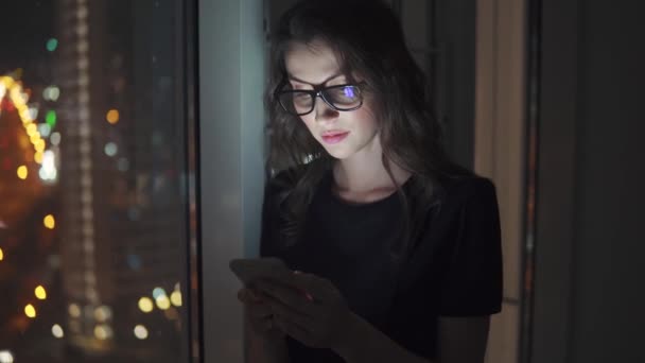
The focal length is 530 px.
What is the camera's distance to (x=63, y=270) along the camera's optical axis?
938mm

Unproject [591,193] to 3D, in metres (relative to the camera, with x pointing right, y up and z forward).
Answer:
(0.56, -0.03, 1.11)

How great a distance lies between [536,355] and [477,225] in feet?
1.56

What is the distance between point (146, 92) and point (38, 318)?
0.43m

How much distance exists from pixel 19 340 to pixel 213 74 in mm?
551

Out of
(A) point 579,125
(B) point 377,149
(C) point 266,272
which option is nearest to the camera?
(C) point 266,272

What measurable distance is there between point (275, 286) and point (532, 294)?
2.04ft

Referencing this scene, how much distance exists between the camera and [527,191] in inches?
44.5

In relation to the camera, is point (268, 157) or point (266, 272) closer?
point (266, 272)

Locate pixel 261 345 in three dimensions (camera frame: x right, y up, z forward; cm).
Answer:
(-11, -30, 97)

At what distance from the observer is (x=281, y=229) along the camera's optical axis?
1.02 m

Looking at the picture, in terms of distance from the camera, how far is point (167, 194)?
0.99 meters

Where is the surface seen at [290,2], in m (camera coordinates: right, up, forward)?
(-0.06, 0.34, 1.01)

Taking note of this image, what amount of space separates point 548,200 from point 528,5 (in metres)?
0.41

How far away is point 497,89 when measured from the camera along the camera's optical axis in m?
1.11

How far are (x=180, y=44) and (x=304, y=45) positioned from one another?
0.78 ft

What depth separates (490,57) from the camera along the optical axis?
3.64 feet

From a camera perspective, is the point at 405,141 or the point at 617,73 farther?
the point at 617,73

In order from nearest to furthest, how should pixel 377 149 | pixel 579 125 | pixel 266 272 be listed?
pixel 266 272 < pixel 377 149 < pixel 579 125

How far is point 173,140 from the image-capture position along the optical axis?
97 cm

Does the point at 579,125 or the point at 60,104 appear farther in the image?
the point at 579,125

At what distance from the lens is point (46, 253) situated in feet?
2.95

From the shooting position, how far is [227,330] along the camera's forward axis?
99 centimetres
